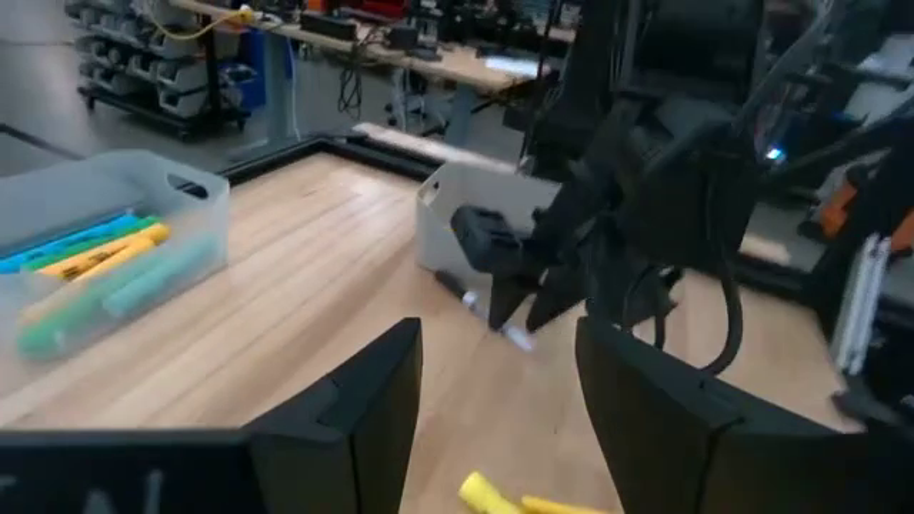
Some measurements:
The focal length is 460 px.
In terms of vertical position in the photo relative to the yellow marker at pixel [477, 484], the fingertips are further up.
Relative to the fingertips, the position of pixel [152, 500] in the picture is lower.
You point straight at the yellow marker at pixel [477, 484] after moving 0.0 centimetres to the left and 17.5 centimetres down.
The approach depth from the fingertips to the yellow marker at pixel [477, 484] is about 12.8 centimetres.
